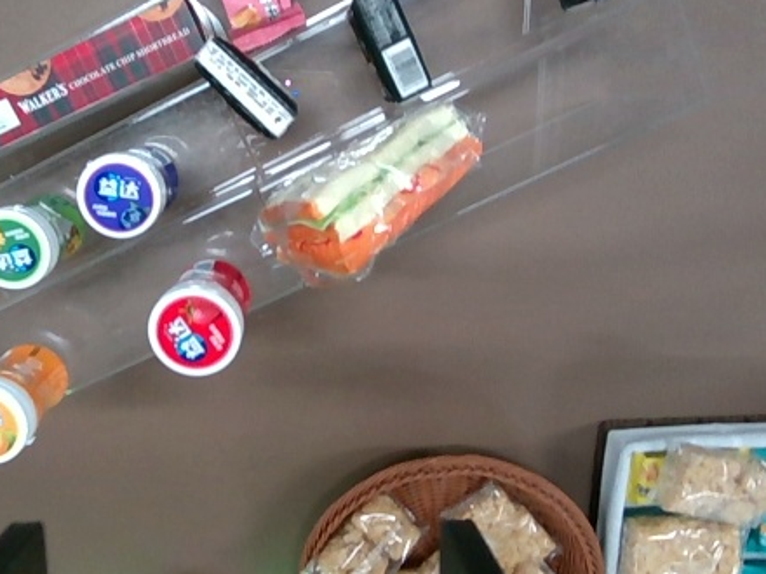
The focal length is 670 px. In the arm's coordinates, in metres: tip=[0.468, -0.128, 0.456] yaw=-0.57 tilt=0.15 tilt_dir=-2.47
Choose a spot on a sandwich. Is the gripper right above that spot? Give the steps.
Sandwich: pixel (375, 197)
Spot straight below the gripper: (297, 267)
Error right in the image ≈ 0.045 m
Error up in the image ≈ 0.047 m
Image right, in the arm's axes = (cos(yaw), sin(yaw)) = (cos(-0.57), sin(-0.57)) = (0.842, -0.540)
Image up, in the arm's axes = (-sin(yaw), cos(yaw)) = (0.540, 0.842)
Move = error right × image right + error up × image up = 0.045 × (0.842, -0.540) + 0.047 × (0.540, 0.842) = (0.063, 0.015) m
New position = tip + move = (0.468, -0.128) + (0.063, 0.015) = (0.531, -0.113) m
Length of the move = √(0.063² + 0.015²) = 0.065 m
Lined up (within 0.02 m)? 0.065 ≥ 0.02, so no
